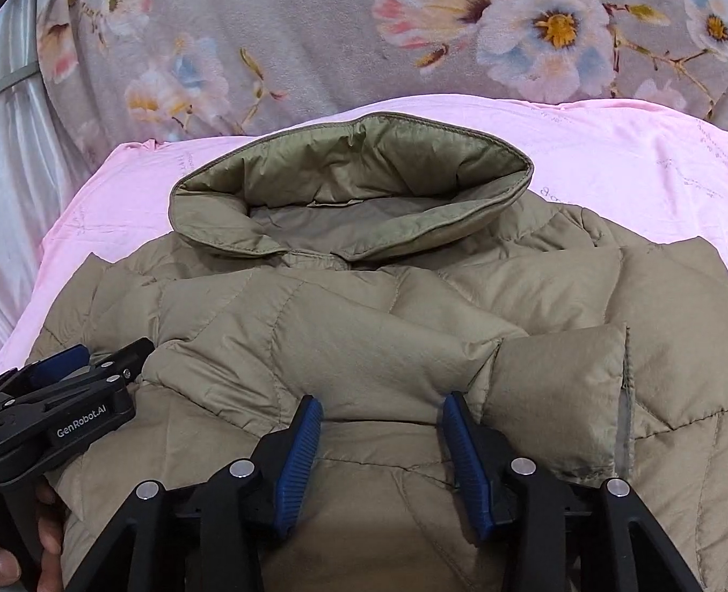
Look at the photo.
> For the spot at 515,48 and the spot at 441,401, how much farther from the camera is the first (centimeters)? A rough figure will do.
23 cm.
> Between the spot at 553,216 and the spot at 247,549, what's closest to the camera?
The spot at 247,549.
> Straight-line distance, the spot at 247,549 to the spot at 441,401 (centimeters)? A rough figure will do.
8 cm.
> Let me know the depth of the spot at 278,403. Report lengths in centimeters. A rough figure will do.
12 cm.
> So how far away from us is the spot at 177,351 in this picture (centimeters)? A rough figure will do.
13 cm.
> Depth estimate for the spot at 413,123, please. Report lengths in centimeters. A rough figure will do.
18 cm.
